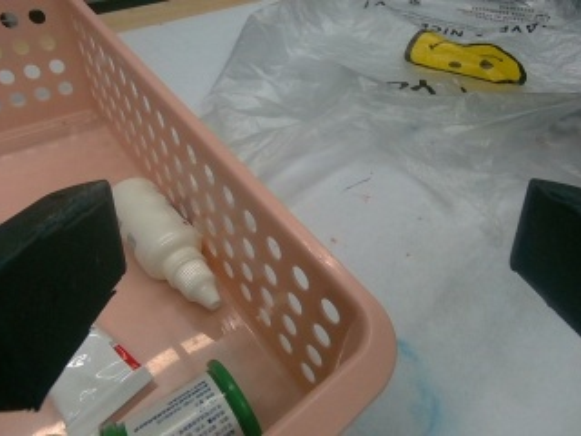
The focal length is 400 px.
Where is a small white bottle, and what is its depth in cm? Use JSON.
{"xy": [164, 240], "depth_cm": 18.3}
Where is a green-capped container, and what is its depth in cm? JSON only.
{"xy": [193, 404], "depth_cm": 13.2}
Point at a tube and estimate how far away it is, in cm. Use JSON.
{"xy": [95, 373], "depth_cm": 16.1}
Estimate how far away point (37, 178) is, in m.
0.241
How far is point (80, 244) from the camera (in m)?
0.070
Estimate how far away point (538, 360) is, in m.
0.193
